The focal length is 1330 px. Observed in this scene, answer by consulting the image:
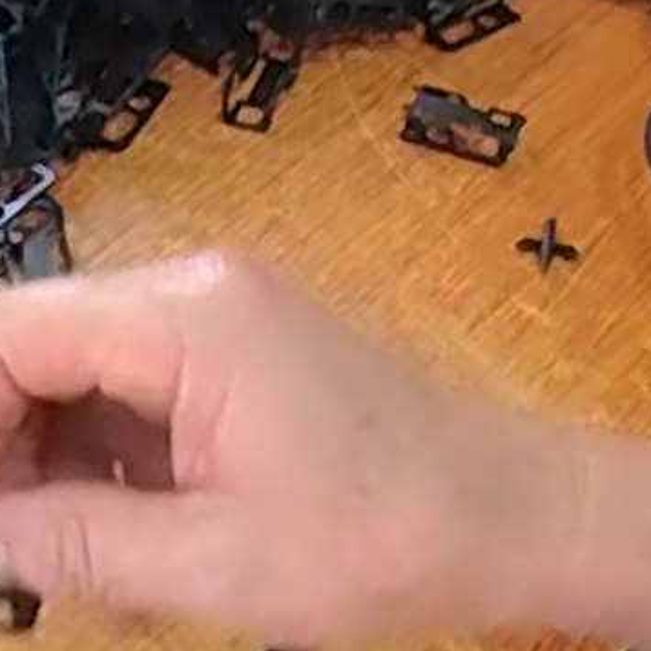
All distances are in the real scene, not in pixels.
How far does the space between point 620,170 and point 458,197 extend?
0.058 metres

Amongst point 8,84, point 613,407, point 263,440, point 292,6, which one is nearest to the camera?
point 263,440

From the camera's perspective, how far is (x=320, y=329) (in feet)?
0.843

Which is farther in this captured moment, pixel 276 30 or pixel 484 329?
pixel 276 30

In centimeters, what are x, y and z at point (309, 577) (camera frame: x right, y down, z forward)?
(-0.3, 4.6, 24.7)

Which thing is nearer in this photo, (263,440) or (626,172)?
(263,440)

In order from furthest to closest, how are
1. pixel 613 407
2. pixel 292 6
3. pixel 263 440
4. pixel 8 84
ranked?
1. pixel 292 6
2. pixel 8 84
3. pixel 613 407
4. pixel 263 440

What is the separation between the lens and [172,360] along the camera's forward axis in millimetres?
249

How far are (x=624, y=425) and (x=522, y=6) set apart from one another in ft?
0.627

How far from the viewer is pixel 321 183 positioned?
0.445 metres

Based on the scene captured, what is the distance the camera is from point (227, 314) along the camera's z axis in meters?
0.251

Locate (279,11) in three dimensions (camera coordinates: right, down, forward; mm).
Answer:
(-17, -115, 484)

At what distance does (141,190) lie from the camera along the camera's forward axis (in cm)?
44.0

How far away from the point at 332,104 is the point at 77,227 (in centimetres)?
10.1

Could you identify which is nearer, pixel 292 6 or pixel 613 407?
pixel 613 407

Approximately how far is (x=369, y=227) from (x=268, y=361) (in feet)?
0.614

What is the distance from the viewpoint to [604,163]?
1.485 feet

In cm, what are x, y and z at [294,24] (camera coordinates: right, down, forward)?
(-1.1, -11.0, 48.4)

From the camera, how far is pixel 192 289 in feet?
0.825

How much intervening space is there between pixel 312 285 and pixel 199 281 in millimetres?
166

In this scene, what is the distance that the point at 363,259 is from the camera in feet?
1.383

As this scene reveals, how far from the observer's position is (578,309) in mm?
411

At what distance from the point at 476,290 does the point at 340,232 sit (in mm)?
49
